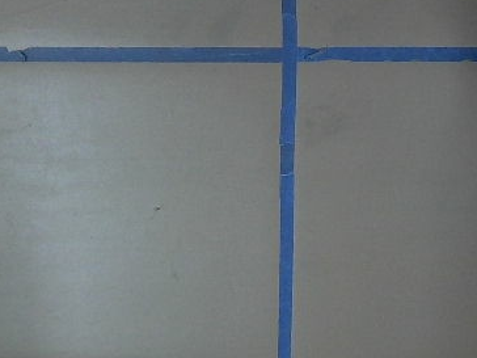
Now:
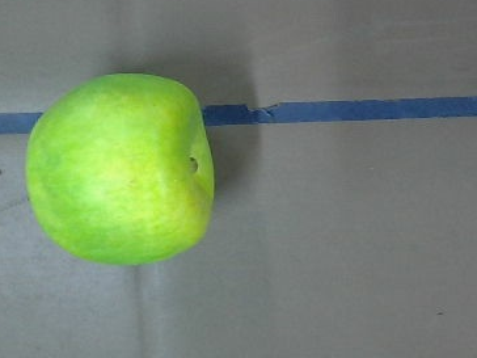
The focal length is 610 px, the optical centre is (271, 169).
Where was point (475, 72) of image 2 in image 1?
[173, 29]
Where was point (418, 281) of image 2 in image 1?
[141, 183]
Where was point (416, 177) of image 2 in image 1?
[134, 106]
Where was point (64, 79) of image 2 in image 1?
out of view
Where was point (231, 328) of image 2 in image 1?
[3, 214]
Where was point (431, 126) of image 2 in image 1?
[144, 68]
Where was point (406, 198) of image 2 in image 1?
[129, 121]
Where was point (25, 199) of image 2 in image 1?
out of view
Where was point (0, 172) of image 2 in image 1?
out of view
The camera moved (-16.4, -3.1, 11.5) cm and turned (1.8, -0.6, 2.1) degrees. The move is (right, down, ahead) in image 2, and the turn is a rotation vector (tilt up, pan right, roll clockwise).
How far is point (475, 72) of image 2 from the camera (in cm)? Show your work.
In image 1: (173, 29)
Lens distortion: small
With the camera's turn undone = (173, 29) rotated by (-1.8, 0.6, -2.1) degrees = (175, 53)
Disparity in x = 175 - 475 = -300 px
Pixels from centre = 175 - 271 = -96 px
Depth = (focal length × move right - pixels from centre × move ahead) / disparity = (610 × (-16.4) - (-96) × 11.5) / (-300) = (-10004 - (-1104)) / (-300) = -8900 / (-300) = 29.7 cm
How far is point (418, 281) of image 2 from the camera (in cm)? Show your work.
In image 1: (141, 183)
Lens distortion: small
With the camera's turn undone = (141, 183) rotated by (-1.8, 0.6, -2.1) degrees = (148, 207)
Disparity in x = 148 - 418 = -270 px
Pixels from centre = 148 - 271 = -123 px
Depth = (focal length × move right - pixels from centre × move ahead) / disparity = (610 × (-16.4) - (-123) × 11.5) / (-270) = (-10004 - (-1414.5)) / (-270) = -8589.5 / (-270) = 31.8 cm
